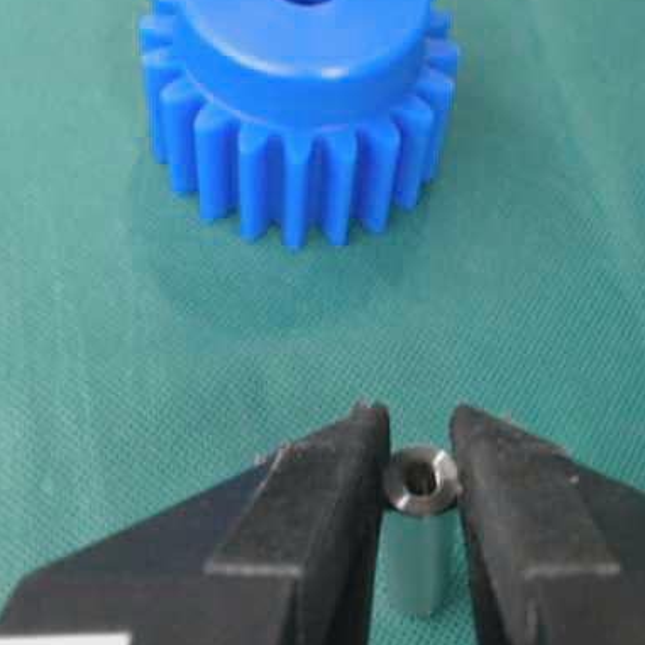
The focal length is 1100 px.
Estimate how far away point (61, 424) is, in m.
0.209
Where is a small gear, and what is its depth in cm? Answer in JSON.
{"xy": [300, 88], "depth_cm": 20.3}
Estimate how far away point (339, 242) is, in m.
0.236
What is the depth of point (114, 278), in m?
0.226
